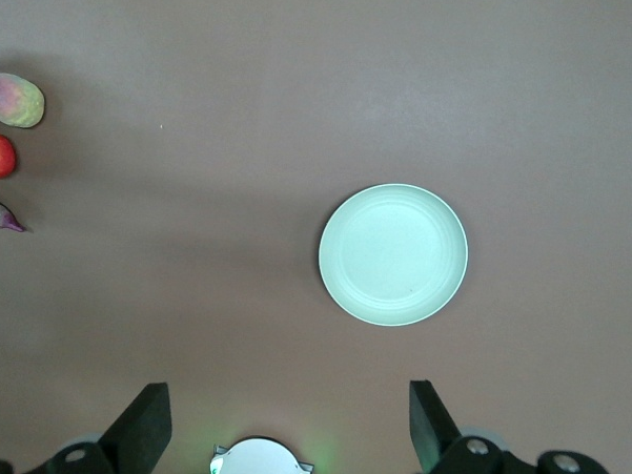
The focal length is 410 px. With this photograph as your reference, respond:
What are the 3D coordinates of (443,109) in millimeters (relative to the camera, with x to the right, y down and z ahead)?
(183, -183, 583)

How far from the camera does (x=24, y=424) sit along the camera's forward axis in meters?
0.761

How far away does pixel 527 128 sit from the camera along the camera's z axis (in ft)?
1.899

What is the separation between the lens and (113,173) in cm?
64.5

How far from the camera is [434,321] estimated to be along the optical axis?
2.135ft

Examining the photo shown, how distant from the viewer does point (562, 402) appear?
662 mm

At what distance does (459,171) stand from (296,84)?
0.271 metres

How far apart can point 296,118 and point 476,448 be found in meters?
0.556

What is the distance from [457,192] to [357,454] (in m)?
0.487

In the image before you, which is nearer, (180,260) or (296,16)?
(296,16)

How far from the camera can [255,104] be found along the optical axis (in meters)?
0.604

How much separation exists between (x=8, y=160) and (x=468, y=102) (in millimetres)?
705

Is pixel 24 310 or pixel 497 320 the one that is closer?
pixel 497 320

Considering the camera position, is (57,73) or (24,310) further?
(24,310)

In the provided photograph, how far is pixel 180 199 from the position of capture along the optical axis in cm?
64.4

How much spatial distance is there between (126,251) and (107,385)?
25.8cm

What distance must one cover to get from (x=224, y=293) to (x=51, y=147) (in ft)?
1.184

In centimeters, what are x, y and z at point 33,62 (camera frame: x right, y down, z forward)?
(-43.2, -26.7, 61.9)

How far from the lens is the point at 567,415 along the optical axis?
66.6 centimetres

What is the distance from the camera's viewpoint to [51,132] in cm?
64.0

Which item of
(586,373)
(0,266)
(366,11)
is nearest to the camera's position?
(366,11)

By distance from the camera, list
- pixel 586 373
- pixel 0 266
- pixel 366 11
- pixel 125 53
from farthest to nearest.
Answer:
1. pixel 0 266
2. pixel 586 373
3. pixel 125 53
4. pixel 366 11

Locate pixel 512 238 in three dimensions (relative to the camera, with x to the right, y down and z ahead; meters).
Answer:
(0.298, 0.002, 0.613)
